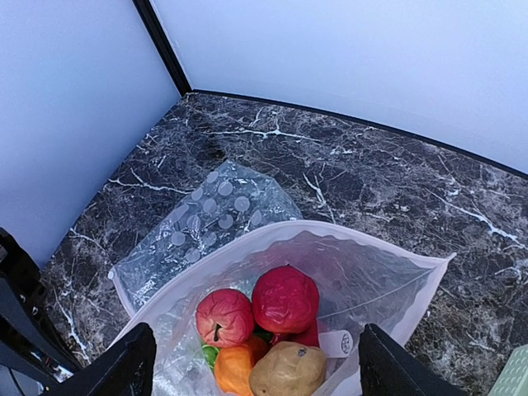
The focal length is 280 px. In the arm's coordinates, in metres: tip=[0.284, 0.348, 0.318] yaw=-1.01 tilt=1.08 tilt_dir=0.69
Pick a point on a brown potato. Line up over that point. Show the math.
Brown potato: at (292, 370)
Spot straight below the gripper: (297, 359)
Error right in the picture ≈ -0.004 m
Error up in the picture ≈ -0.010 m
Picture right, in the arm's axes = (cos(yaw), sin(yaw)) = (cos(-1.01), sin(-1.01)) = (0.532, -0.847)
Picture up, in the arm's axes = (-sin(yaw), cos(yaw)) = (0.847, 0.532)
Move = error right × picture right + error up × picture up = -0.004 × (0.532, -0.847) + (-0.010) × (0.847, 0.532) = (-0.011, -0.002) m
Goal = tip + move = (0.284, 0.348) + (-0.011, -0.002) = (0.273, 0.346) m
Distance to move = √((-0.011)² + (-0.002)²) = 0.011 m
Already lined up (within 0.02 m)? 0.011 < 0.02, so yes
